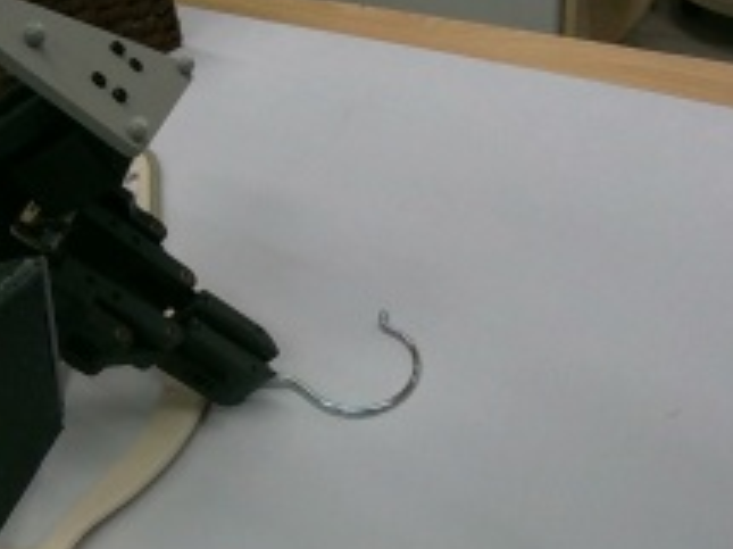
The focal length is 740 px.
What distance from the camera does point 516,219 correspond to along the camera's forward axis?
0.355 m

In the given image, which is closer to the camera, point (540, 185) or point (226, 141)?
point (540, 185)

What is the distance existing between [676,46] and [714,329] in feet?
5.494

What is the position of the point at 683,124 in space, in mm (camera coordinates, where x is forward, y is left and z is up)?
(401, -171, 81)

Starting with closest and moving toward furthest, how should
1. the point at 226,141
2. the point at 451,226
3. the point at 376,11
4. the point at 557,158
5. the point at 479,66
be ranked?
the point at 451,226
the point at 557,158
the point at 226,141
the point at 479,66
the point at 376,11

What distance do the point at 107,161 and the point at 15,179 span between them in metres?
0.027

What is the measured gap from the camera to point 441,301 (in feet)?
1.046

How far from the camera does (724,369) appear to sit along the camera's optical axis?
0.277 metres

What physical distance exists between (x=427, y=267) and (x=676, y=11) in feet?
6.092

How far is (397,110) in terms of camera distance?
446 millimetres

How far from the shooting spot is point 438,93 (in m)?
0.458

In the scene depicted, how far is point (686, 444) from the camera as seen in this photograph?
0.255 metres

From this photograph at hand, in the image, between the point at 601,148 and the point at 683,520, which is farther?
the point at 601,148

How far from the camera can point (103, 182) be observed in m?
0.232

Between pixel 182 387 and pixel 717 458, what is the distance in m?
0.192

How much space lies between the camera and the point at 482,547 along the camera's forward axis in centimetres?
23.5

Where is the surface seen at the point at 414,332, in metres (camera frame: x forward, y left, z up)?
(0.306, -0.019, -0.023)

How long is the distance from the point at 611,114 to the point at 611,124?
0.037 feet

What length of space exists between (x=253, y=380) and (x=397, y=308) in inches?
2.90

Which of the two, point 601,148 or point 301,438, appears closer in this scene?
point 301,438

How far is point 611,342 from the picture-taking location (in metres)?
0.292

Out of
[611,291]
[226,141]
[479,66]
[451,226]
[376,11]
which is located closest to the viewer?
[611,291]

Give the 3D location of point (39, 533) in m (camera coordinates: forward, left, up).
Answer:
(0.249, 0.111, -0.088)
